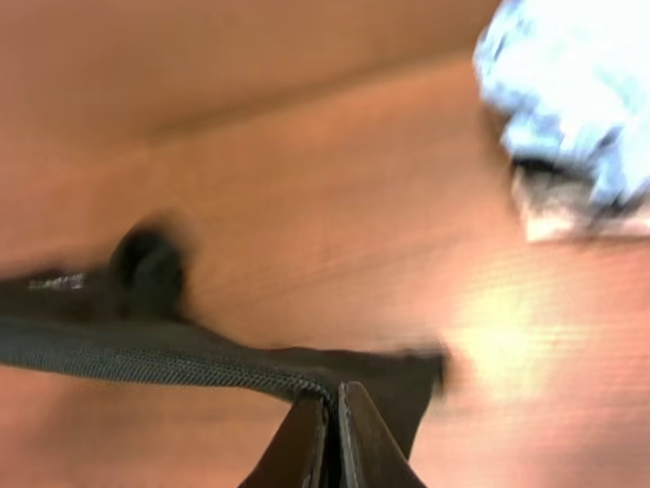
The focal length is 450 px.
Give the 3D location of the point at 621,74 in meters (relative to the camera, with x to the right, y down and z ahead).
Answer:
(0.244, -0.140, 0.360)

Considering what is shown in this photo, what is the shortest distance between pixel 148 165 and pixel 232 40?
28.2cm

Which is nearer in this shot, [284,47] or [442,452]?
[442,452]

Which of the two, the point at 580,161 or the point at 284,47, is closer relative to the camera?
the point at 580,161

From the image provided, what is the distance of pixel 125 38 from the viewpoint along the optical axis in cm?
57.8

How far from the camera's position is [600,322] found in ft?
1.476

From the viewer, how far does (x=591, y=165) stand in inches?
15.11

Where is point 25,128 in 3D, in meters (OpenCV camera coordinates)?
(-0.496, -0.192, 0.748)

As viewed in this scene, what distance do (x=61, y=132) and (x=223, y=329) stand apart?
18.16 inches

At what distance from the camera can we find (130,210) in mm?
747

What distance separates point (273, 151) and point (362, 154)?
0.142 meters

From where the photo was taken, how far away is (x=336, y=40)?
1.967ft

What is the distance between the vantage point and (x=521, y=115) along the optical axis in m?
0.424

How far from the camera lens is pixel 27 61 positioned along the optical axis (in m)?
0.606

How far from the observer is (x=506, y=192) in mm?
528

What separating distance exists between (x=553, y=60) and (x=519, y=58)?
0.103ft

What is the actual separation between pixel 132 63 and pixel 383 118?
354 millimetres

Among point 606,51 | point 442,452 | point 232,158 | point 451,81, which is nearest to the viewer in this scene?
point 606,51

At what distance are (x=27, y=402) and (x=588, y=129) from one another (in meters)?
0.825

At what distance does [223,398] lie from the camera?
0.576m

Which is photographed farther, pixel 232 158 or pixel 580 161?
pixel 232 158

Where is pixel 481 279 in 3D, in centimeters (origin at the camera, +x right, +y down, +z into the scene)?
(17.8, 4.0, 50.7)

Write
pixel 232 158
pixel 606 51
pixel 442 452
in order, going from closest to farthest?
pixel 606 51
pixel 442 452
pixel 232 158
